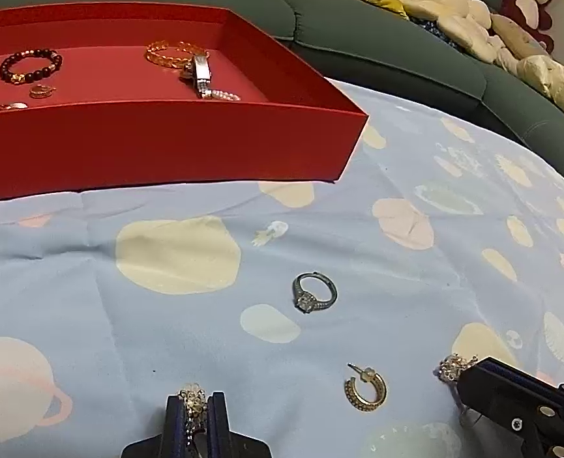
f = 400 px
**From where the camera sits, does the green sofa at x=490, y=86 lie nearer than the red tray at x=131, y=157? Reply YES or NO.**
NO

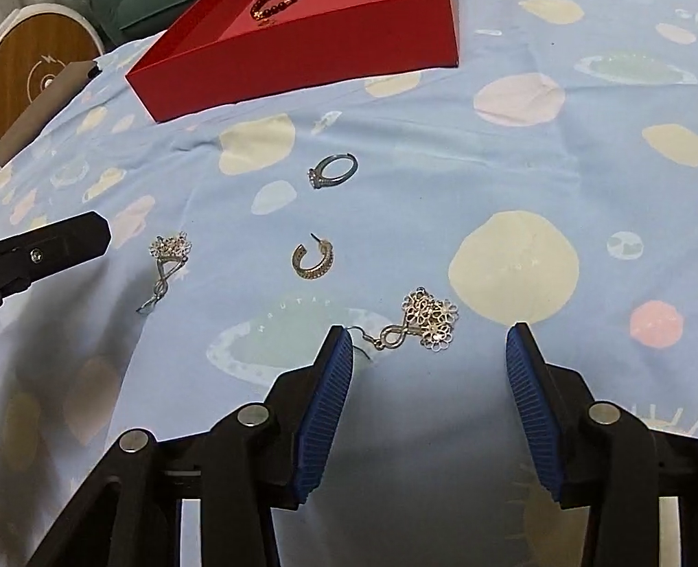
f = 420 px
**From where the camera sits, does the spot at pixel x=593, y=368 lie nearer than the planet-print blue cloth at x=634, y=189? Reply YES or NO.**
YES

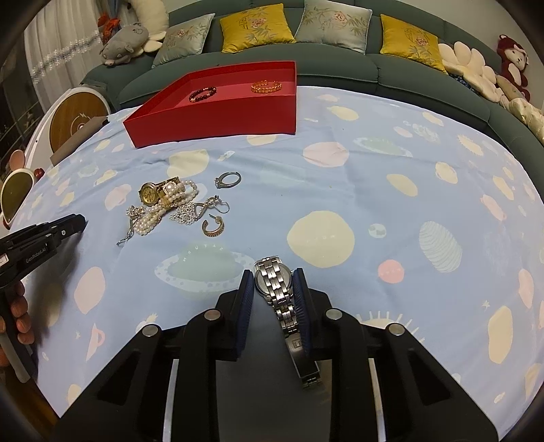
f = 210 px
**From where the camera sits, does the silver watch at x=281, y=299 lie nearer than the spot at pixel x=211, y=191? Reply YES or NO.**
YES

